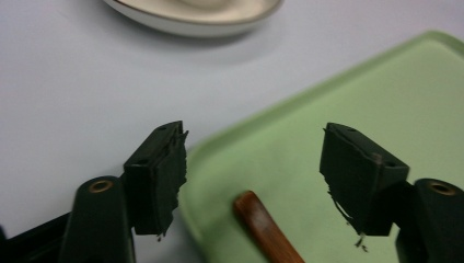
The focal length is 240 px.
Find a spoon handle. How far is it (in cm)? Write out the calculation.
Pixel: (275, 244)
Edge pixels: (255, 240), (276, 225)
Span in pixels = sqrt((276 - 255)**2 + (240 - 225)**2) = 26 px
Actual span ~ 1.3 cm
Distance from the camera = focal length * actual span / span in pixels = 240 * 1.3 / 26 = 12.0 cm
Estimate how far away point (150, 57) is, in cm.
18.7
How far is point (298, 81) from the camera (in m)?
0.21
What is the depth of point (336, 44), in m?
0.25
